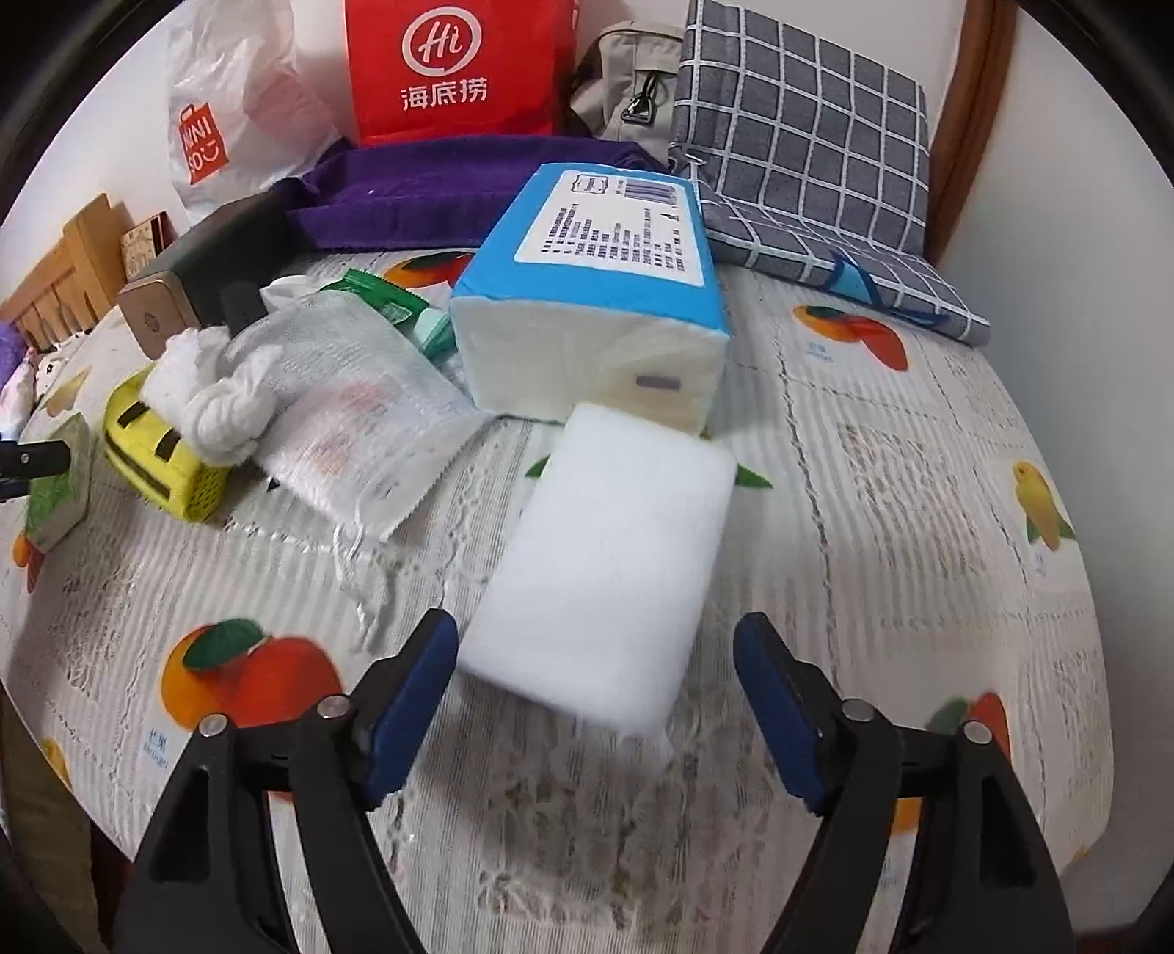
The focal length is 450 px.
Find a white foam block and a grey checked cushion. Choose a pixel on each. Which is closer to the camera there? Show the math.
White foam block: at (588, 614), depth ~ 11.1 cm
Grey checked cushion: at (800, 147), depth ~ 27.9 cm
Comparison: 11.1 < 27.9
Closer to the camera: white foam block
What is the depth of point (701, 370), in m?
0.14
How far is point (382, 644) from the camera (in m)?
0.12
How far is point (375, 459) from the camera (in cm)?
14.1
